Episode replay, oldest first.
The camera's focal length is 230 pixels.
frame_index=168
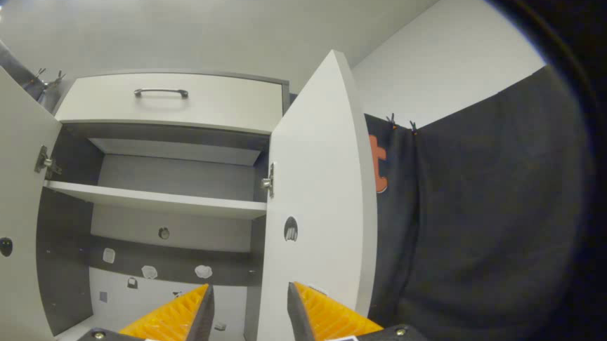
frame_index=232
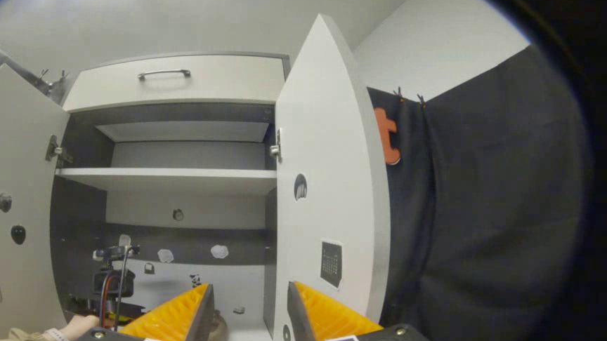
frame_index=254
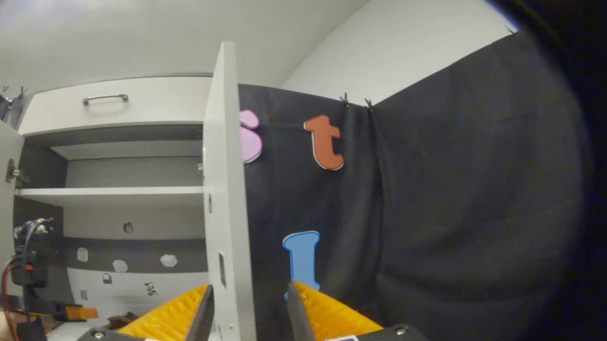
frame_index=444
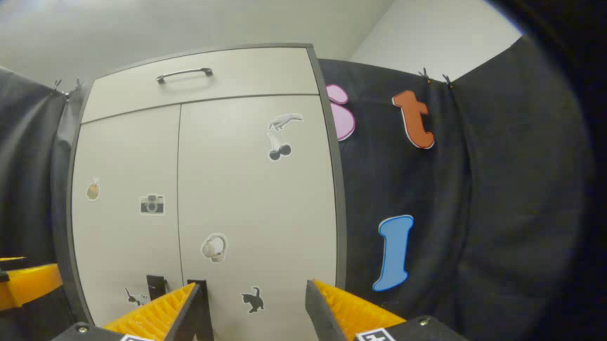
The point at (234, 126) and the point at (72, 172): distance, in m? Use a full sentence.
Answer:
A straight line from the point at (234, 126) to the point at (72, 172) would be 0.329 meters long.
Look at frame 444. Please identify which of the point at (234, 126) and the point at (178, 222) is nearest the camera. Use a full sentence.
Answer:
For the point at (234, 126) versus the point at (178, 222), closer to the camera is the point at (178, 222).
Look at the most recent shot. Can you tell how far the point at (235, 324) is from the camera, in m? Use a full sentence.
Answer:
The point at (235, 324) sits 0.260 meters from the camera.
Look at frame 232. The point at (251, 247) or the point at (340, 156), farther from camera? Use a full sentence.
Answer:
As for the point at (251, 247) and the point at (340, 156), the farther away is the point at (251, 247).
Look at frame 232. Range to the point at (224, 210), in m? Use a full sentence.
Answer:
Relative to the camera, the point at (224, 210) sits at a depth of 0.587 meters.
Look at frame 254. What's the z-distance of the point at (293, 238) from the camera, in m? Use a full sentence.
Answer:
Judging by eye, the point at (293, 238) is 0.715 meters from the camera.
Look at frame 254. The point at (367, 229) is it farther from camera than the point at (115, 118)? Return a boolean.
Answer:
true
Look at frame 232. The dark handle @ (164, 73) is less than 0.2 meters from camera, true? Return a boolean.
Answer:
false
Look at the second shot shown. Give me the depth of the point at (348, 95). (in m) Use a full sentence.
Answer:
Measured from the camera, the point at (348, 95) is 0.167 meters away.
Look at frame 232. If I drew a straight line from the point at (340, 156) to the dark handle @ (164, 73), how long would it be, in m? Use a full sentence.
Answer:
The direct distance between the point at (340, 156) and the dark handle @ (164, 73) works out to 0.412 meters.
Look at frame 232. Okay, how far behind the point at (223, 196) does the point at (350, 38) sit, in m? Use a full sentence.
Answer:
The front-to-back separation from the point at (223, 196) back to the point at (350, 38) is 1.270 meters.
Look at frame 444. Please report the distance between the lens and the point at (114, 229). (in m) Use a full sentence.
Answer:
The depth of the point at (114, 229) is 0.254 meters.
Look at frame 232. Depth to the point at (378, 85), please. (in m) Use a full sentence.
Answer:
Along the camera's viewing axis, the point at (378, 85) is 1.628 meters out.
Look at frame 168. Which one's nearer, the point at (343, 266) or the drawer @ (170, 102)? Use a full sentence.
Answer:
Comparing how far the point at (343, 266) and the drawer @ (170, 102) are from the camera, the nearer is the point at (343, 266).
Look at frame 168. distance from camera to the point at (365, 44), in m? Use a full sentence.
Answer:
The range from the camera to the point at (365, 44) is 1.753 meters.
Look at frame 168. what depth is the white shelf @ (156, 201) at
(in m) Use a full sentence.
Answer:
The white shelf @ (156, 201) has a depth from the camera of 0.324 meters.
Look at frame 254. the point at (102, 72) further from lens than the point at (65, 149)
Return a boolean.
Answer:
true
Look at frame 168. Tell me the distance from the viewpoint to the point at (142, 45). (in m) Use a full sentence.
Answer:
The camera depth at the point at (142, 45) is 1.230 meters.
